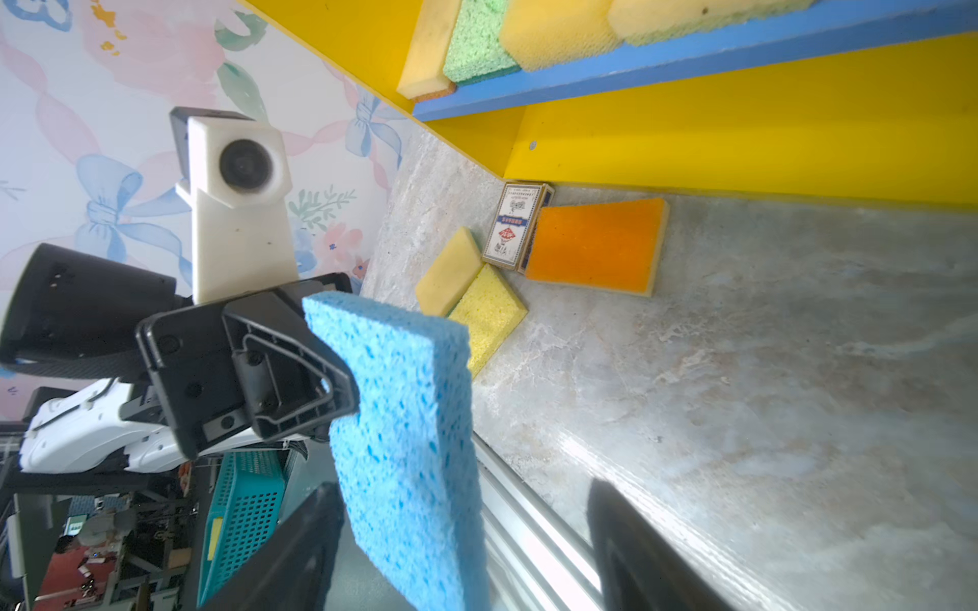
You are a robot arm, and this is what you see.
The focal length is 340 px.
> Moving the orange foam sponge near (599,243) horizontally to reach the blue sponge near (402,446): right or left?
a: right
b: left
b
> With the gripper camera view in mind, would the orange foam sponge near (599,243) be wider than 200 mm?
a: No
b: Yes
a
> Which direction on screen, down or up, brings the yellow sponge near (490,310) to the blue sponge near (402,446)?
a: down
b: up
a
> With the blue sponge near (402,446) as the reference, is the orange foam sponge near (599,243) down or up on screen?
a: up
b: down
a
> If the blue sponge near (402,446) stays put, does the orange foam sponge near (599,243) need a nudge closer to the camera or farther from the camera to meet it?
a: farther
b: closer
b
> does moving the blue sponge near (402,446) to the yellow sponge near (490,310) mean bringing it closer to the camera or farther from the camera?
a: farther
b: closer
a
